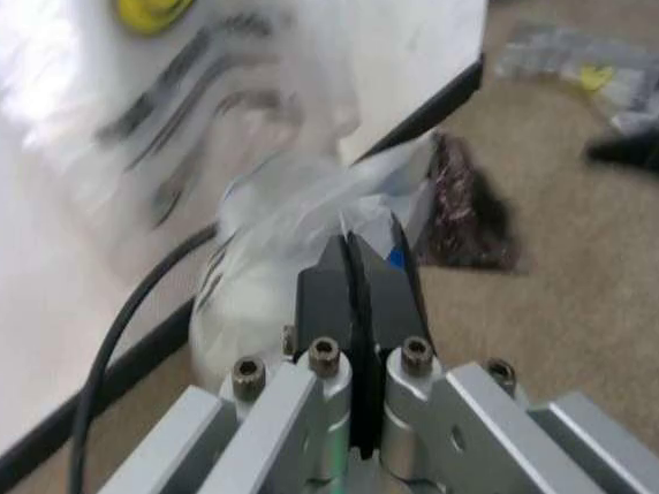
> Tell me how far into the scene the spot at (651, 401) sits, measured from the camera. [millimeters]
Around 438 millimeters.
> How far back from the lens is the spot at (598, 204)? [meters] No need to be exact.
Around 0.57 meters.
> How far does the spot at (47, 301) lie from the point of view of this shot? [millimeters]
About 398 millimeters from the camera.
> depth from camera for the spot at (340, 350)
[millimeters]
It's about 91 millimeters away.
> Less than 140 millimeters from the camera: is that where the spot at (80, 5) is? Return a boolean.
False
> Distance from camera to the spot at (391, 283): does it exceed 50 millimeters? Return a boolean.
True
